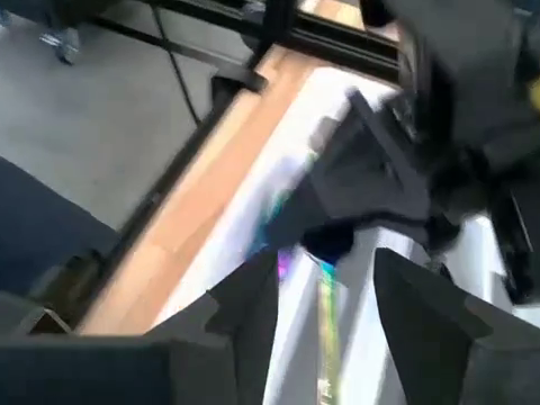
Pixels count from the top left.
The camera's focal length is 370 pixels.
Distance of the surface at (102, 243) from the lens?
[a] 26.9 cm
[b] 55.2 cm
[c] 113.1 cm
[a] 26.9 cm
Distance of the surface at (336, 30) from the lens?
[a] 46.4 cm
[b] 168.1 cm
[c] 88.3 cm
[a] 46.4 cm
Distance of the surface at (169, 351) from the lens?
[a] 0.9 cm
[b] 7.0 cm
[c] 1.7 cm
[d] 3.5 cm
[d] 3.5 cm
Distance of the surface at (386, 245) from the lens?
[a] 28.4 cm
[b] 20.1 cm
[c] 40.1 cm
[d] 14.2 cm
[a] 28.4 cm
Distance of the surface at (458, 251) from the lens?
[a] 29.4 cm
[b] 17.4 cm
[a] 29.4 cm
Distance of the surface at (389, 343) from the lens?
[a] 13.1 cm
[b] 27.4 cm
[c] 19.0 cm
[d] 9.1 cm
[d] 9.1 cm
